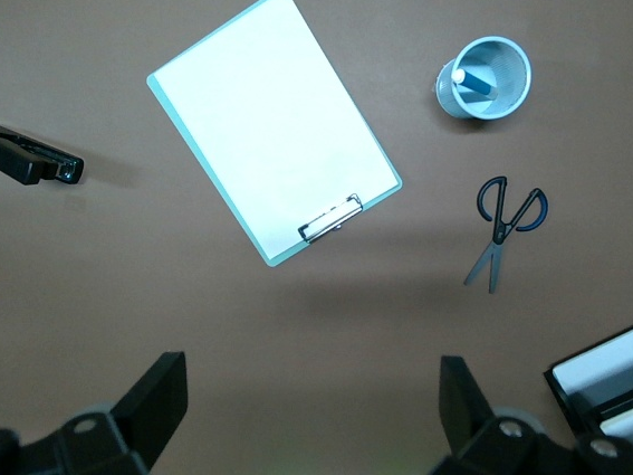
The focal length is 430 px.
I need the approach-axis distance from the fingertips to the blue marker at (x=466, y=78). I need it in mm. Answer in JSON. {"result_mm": 355}
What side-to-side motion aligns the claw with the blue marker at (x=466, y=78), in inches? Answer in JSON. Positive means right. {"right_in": 6.0}
